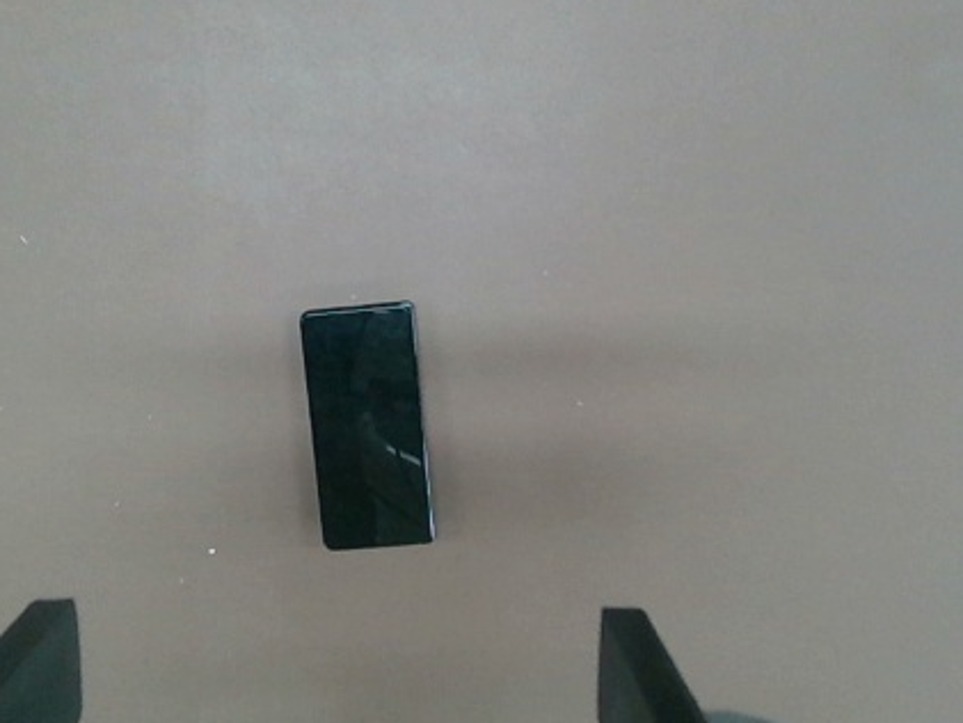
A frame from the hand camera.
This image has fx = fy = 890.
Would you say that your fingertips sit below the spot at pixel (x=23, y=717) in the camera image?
no

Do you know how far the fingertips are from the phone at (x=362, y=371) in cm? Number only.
39.7

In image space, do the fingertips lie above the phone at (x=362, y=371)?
no

